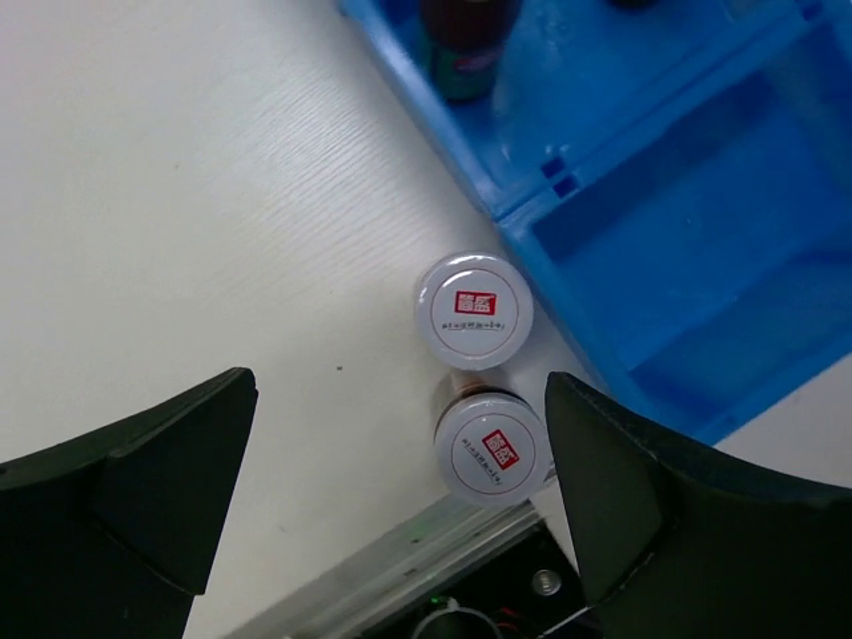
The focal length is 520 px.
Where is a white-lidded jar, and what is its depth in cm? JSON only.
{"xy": [474, 298], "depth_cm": 26.4}
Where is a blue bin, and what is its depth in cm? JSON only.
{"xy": [655, 156], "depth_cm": 34.3}
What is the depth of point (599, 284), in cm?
35.5
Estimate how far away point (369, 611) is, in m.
0.39
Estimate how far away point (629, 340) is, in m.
0.36
